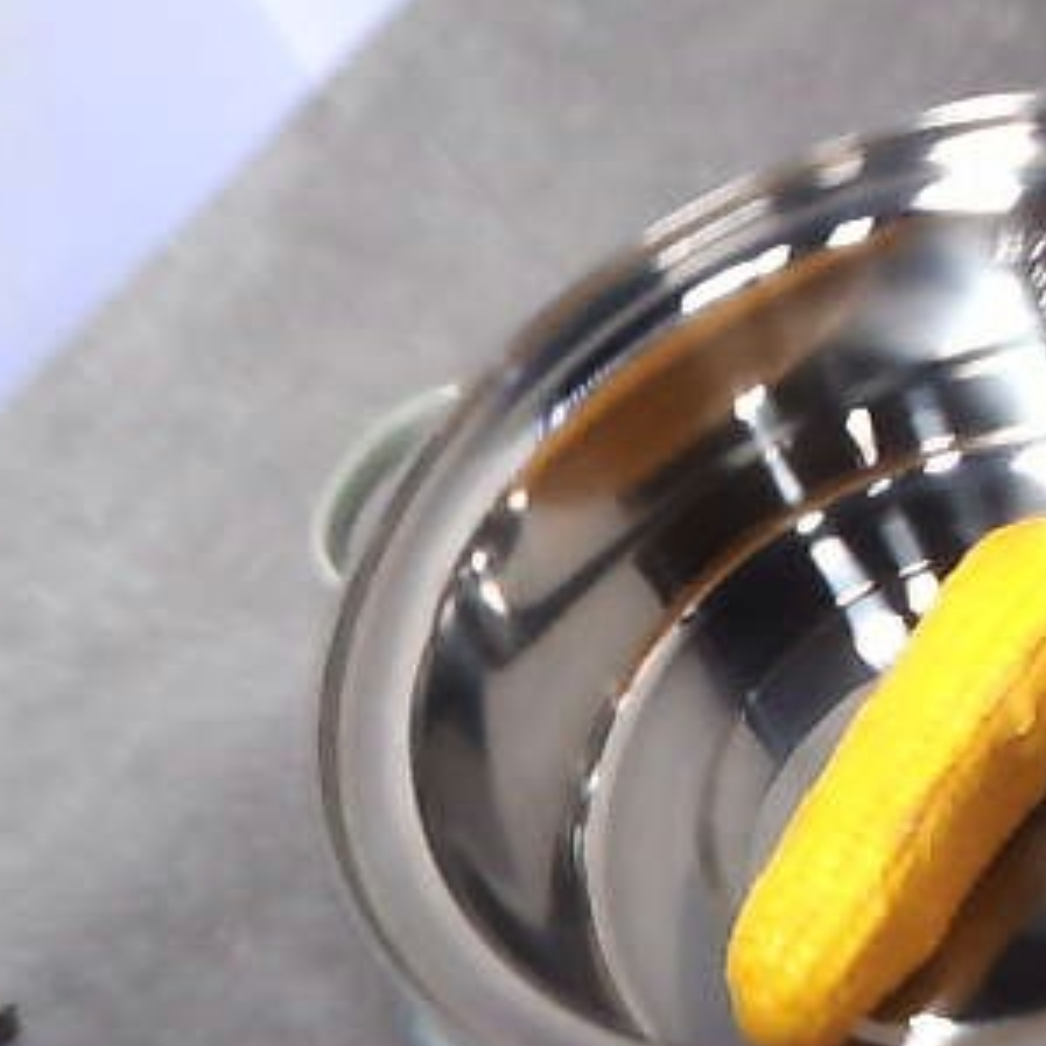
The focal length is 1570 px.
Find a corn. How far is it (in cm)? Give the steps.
Pixel: (1023, 652)
Endpoints: (848, 731), (1001, 841)
Apparent size = √((1001 − 848)² + (841 − 731)²) = 188 px
Real size ≈ 3.9 cm
Depth = focal length × real size ÷ apparent size = 1570 × 3.9 ÷ 188 = 32.6 cm
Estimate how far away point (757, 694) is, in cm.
40.6
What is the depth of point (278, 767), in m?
0.54
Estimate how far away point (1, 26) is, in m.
1.31
